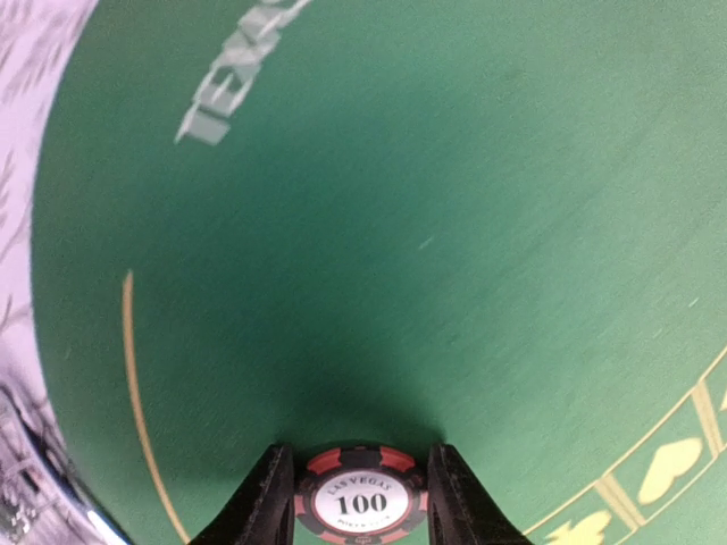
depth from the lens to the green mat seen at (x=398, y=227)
8.0 cm
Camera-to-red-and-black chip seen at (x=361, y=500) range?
8.4 cm
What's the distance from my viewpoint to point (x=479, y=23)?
6.9 cm
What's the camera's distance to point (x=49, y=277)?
8.2 cm
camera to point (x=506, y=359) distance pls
8.7 cm
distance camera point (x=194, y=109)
7.4 cm
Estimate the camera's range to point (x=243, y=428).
9.1 cm
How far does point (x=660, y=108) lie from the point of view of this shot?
7.2 cm
